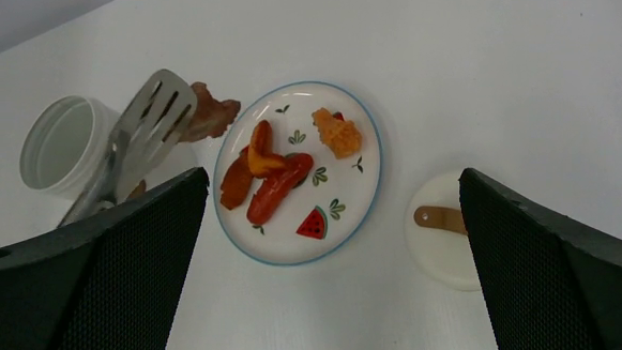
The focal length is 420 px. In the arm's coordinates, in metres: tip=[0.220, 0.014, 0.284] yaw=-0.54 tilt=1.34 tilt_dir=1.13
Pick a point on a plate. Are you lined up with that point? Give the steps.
Plate: pixel (336, 195)
Going straight down, the gripper lands at: (443, 256)
Gap right in the picture ≈ -0.106 m
Gap up in the picture ≈ 0.067 m
Picture right, in the arm's axes = (cos(yaw), sin(yaw)) = (cos(-0.54), sin(-0.54)) = (0.858, -0.514)
Picture up, in the arm's axes = (-sin(yaw), cos(yaw)) = (0.514, 0.858)
Move = gap right × picture right + gap up × picture up = -0.106 × (0.858, -0.514) + 0.067 × (0.514, 0.858) = (-0.057, 0.112) m
Goal = tip + move = (0.220, 0.014) + (-0.057, 0.112) = (0.163, 0.126) m
Distance to move = √((-0.057)² + 0.112²) = 0.126 m
Lined up (within 0.02 m)? 0.126 ≥ 0.02, so no
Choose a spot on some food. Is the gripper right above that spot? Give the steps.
Food: pixel (338, 134)
Going straight down, the gripper lands at: (443, 256)
Gap right in the picture ≈ -0.093 m
Gap up in the picture ≈ 0.124 m
Picture right, in the arm's axes = (cos(yaw), sin(yaw)) = (cos(-0.54), sin(-0.54)) = (0.858, -0.514)
Picture up, in the arm's axes = (-sin(yaw), cos(yaw)) = (0.514, 0.858)
Move = gap right × picture right + gap up × picture up = -0.093 × (0.858, -0.514) + 0.124 × (0.514, 0.858) = (-0.016, 0.154) m
Goal = tip + move = (0.220, 0.014) + (-0.016, 0.154) = (0.204, 0.168) m
Distance to move = √((-0.016)² + 0.154²) = 0.155 m
Lined up (within 0.02 m)? 0.155 ≥ 0.02, so no
